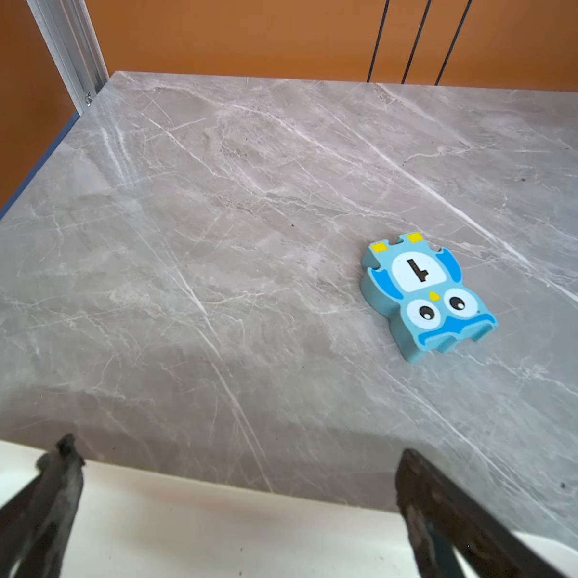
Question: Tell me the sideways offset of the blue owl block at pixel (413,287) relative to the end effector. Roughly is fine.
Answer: 99 mm right.

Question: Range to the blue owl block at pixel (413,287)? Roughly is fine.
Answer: Roughly 187 mm.

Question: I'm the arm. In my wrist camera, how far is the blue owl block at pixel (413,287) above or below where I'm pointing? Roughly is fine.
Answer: 2 mm up.

